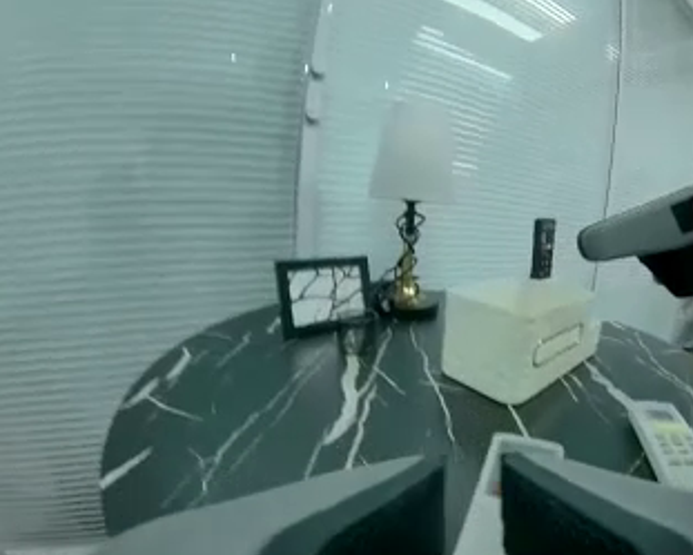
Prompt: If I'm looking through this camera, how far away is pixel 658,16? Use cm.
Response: The depth is 91.1 centimetres.

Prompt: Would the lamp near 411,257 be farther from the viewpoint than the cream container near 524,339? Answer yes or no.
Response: yes

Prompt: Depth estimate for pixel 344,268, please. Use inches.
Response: It's 21.9 inches away.

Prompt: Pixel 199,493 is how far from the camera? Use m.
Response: It's roughly 0.220 metres from the lens.

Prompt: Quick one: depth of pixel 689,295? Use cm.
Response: Pixel 689,295 sits about 16.6 centimetres away.

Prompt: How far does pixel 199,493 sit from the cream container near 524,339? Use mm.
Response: Just about 297 millimetres.

